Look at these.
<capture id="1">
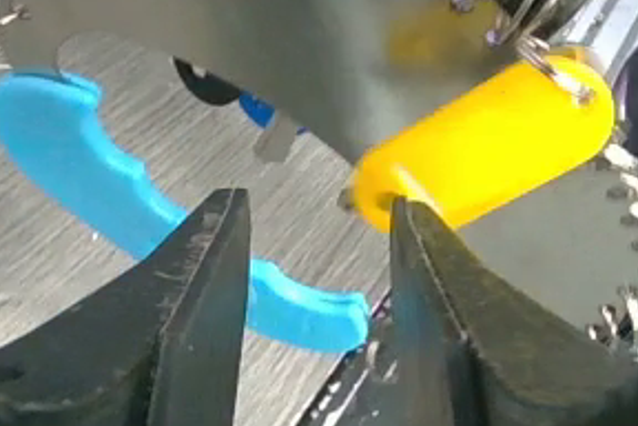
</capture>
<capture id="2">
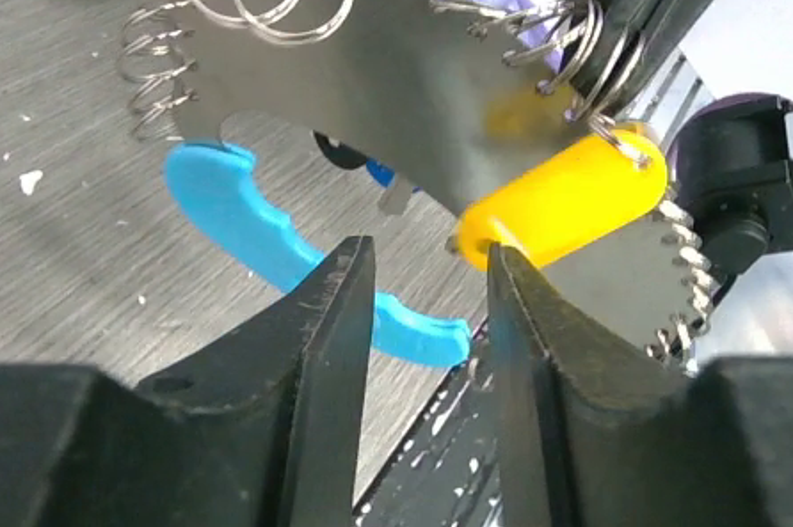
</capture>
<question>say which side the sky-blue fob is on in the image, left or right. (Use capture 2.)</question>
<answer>Left</answer>
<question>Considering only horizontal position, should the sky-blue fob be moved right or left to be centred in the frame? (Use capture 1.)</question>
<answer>Right</answer>
